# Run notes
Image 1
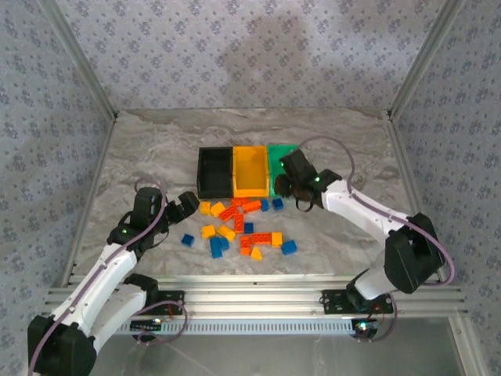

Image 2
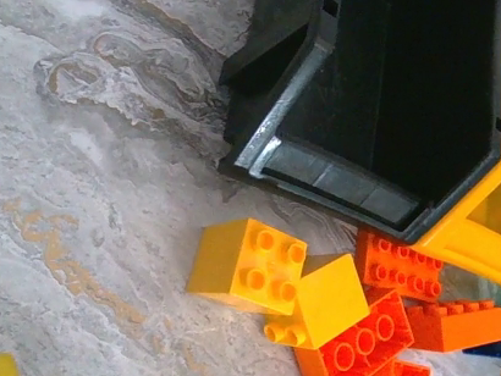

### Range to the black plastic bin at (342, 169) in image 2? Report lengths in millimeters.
Approximately 218 mm.

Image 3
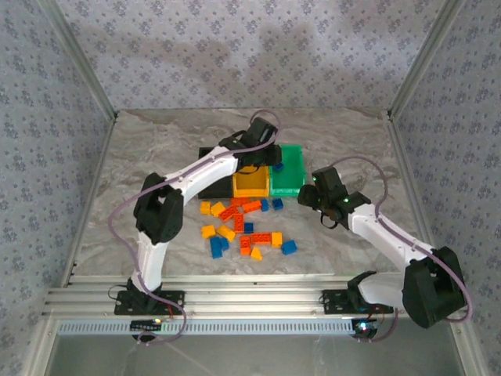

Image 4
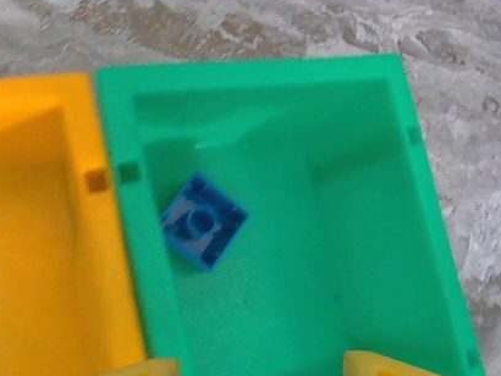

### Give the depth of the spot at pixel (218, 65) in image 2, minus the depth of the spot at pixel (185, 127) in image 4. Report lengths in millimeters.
44 mm.

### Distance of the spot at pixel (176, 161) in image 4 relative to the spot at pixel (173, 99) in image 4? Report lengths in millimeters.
Approximately 66 mm.

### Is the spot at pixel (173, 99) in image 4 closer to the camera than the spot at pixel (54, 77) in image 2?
Yes.

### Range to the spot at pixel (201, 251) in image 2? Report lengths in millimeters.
Approximately 215 mm.

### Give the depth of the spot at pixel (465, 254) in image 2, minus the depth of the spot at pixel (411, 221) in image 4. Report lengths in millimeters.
81 mm.

